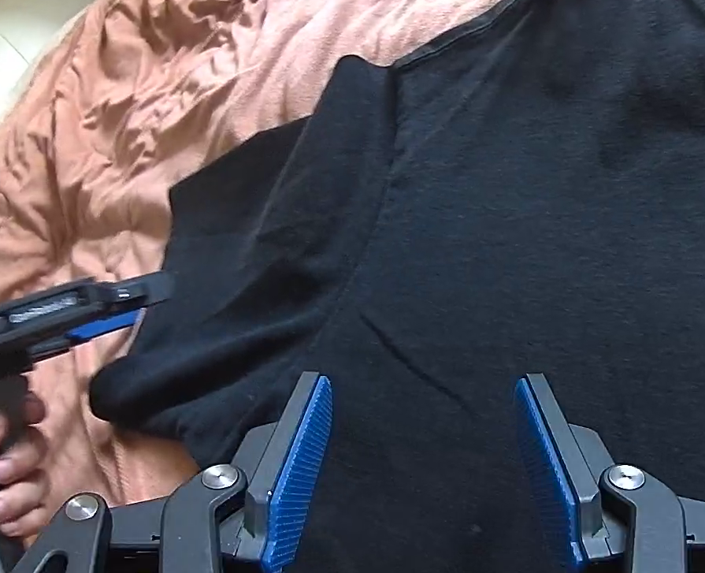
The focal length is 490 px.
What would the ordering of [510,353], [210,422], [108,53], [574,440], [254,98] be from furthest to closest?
[108,53], [254,98], [210,422], [510,353], [574,440]

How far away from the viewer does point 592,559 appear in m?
0.06

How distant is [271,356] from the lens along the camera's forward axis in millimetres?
214

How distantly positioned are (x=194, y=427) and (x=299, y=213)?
0.369ft

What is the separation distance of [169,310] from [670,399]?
25.2cm

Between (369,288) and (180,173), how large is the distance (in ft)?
0.79

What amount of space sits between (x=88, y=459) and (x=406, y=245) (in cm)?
24.6

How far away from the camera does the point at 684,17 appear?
5.66 inches

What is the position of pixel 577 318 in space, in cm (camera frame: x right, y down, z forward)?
(6.9, 1.1, 14.2)

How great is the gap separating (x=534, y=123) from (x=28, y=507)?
325mm

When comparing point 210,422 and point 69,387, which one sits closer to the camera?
point 210,422

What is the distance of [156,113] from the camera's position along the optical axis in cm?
46.4

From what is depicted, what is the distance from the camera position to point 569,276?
15.0 centimetres

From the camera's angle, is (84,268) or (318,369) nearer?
(318,369)

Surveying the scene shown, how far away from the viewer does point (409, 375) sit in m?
0.17

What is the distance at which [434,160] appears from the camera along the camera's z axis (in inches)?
8.17

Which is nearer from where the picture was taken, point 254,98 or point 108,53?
point 254,98

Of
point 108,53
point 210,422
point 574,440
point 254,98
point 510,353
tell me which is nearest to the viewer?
point 574,440

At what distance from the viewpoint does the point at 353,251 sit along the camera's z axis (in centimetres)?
21.3

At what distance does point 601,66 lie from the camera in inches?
6.53

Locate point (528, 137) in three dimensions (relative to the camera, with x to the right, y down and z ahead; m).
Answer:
(0.068, -0.059, 0.181)

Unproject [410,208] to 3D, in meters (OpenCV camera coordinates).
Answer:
(0.024, -0.032, 0.205)

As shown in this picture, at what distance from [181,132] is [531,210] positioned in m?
0.32
